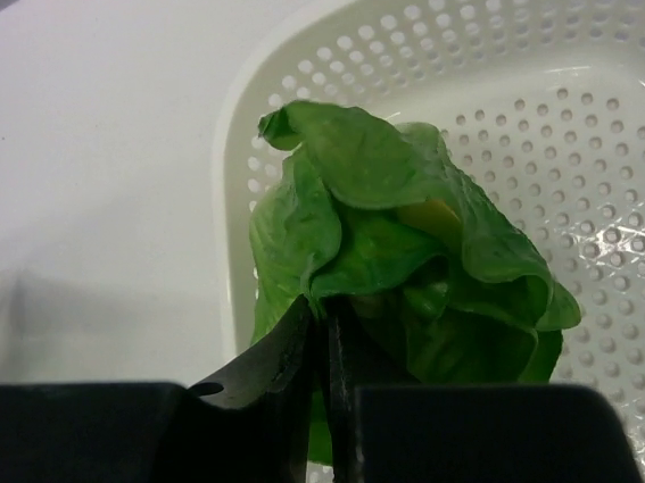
1. Locate the green leafy toy lettuce and estimate the distance from the camera (millimetres).
(405, 254), 125 millimeters
2. how far is the spot at (191, 214) from the spot at (546, 22) in real life
In millimetres, please.
266 millimeters
3. What distance is the spot at (162, 190) from the camera at? In millimetres, please.
367 millimeters
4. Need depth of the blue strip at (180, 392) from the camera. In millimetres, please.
There isn't a blue strip in this view.
5. How far from the camera would you say the white perforated basket at (564, 118) is? In millimetres, please.
237 millimeters
